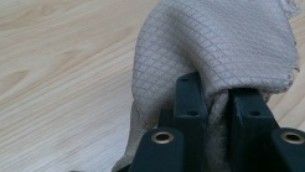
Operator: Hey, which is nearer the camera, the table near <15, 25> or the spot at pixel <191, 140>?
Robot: The spot at pixel <191, 140>.
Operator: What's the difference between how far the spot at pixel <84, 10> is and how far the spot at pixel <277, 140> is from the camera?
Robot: 172 millimeters.
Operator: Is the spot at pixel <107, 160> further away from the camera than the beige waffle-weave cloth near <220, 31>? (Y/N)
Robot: Y.
